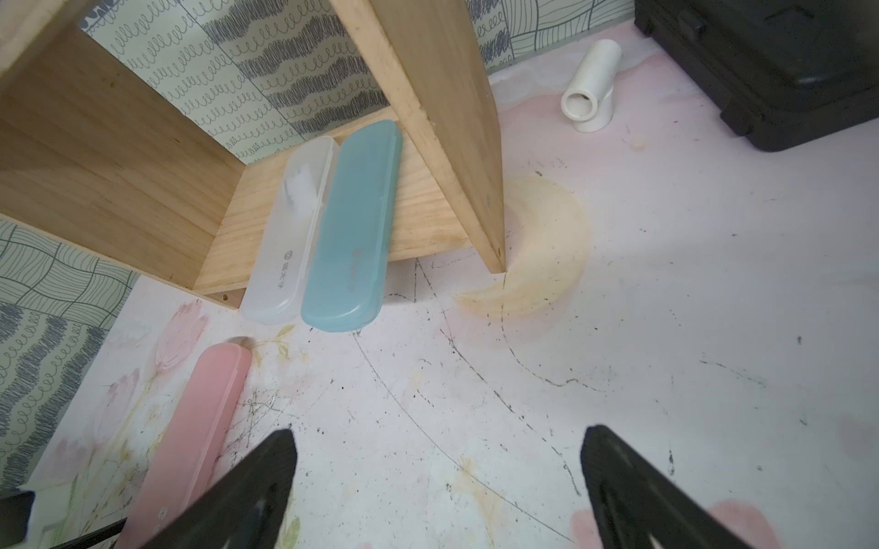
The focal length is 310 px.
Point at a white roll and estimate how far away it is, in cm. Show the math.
Location: (590, 84)
Opposite edges: (575, 71), (610, 90)
Apparent size = sqrt((610 - 575)**2 + (90 - 71)**2) = 40 px
Actual size ~ 3.5 cm
Distance from the camera = focal length * actual size / apparent size = 310 * 3.5 / 40 = 27.1 cm
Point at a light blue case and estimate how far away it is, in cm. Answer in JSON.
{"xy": [349, 266], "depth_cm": 26.5}
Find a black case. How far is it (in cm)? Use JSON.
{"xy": [776, 58], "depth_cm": 20.5}
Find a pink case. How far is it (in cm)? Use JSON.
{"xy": [181, 467], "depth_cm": 33.1}
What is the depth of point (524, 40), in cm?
43.0
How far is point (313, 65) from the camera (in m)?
0.489
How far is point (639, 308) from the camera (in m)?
0.232
